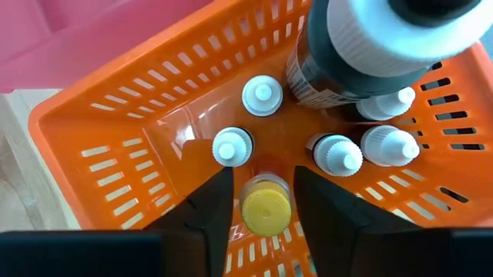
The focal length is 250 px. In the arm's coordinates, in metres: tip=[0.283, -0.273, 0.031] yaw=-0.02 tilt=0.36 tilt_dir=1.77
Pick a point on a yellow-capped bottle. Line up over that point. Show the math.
Yellow-capped bottle: pixel (265, 211)
Going straight down, the gripper lands at: (269, 179)
Gap right in the image: about -0.001 m
Gap up in the image: about -0.004 m
Image right, in the arm's axes = (cos(yaw), sin(yaw)) = (cos(-0.02), sin(-0.02)) = (1.000, -0.020)
Image up, in the arm's axes = (-sin(yaw), cos(yaw)) = (0.020, 1.000)
Move = gap right * image right + gap up * image up = -0.001 * (1.000, -0.020) + (-0.004) * (0.020, 1.000) = (-0.001, -0.004) m
New position = tip + move = (0.283, -0.273) + (-0.001, -0.004) = (0.282, -0.277) m
Length of the move = sqrt((-0.001)^2 + (-0.004)^2) = 0.004 m
Lined up already (within 0.02 m)? 0.004 < 0.02, so yes
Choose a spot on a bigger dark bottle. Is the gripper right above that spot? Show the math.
Bigger dark bottle: pixel (362, 46)
Going straight down, the gripper lands at: (269, 179)
Gap right in the image: about 0.018 m
Gap up in the image: about 0.038 m
Image right, in the arm's axes = (cos(yaw), sin(yaw)) = (cos(-0.02), sin(-0.02)) = (1.000, -0.020)
Image up, in the arm's axes = (-sin(yaw), cos(yaw)) = (0.020, 1.000)
Move = gap right * image right + gap up * image up = 0.018 * (1.000, -0.020) + 0.038 * (0.020, 1.000) = (0.019, 0.038) m
New position = tip + move = (0.283, -0.273) + (0.019, 0.038) = (0.302, -0.235) m
Length of the move = sqrt(0.019^2 + 0.038^2) = 0.042 m
Lined up (within 0.02 m)? 0.042 >= 0.02, so no
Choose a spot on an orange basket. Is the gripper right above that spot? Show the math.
Orange basket: pixel (115, 115)
Going straight down, the gripper lands at: (269, 179)
Gap right in the image: about -0.074 m
Gap up in the image: about 0.029 m
Image right, in the arm's axes = (cos(yaw), sin(yaw)) = (cos(-0.02), sin(-0.02)) = (1.000, -0.020)
Image up, in the arm's axes = (-sin(yaw), cos(yaw)) = (0.020, 1.000)
Move = gap right * image right + gap up * image up = -0.074 * (1.000, -0.020) + 0.029 * (0.020, 1.000) = (-0.073, 0.030) m
New position = tip + move = (0.283, -0.273) + (-0.073, 0.030) = (0.210, -0.243) m
Length of the move = sqrt((-0.073)^2 + 0.030^2) = 0.079 m
Lined up (within 0.02 m)? 0.079 >= 0.02, so no
